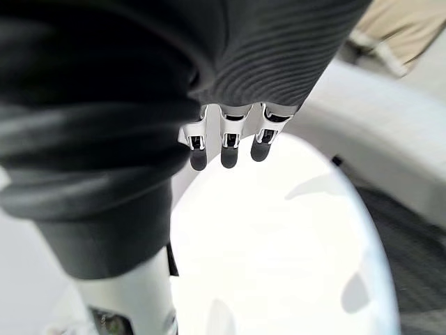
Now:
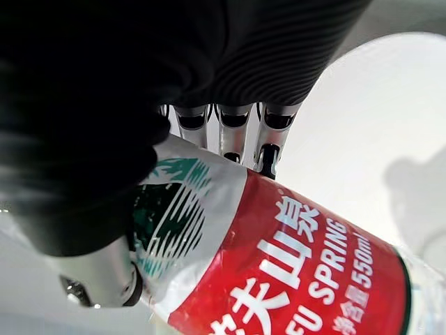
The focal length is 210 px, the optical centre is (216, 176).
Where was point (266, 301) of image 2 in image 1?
out of view
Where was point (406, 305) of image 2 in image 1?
out of view
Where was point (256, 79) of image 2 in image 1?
on the gripper
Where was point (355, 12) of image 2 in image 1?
on the gripper
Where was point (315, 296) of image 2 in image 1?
out of view
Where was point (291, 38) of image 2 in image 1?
on the gripper
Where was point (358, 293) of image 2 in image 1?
out of view
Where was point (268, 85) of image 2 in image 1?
on the gripper
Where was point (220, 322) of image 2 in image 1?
out of view
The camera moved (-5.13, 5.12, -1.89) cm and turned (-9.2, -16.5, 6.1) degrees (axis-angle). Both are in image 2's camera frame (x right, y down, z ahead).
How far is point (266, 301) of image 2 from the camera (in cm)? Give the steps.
Match in image 1: out of view, so can't triangulate
Depth ≈ 6.6 cm
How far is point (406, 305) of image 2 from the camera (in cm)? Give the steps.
Match in image 1: out of view, so can't triangulate
Depth ≈ 6.9 cm
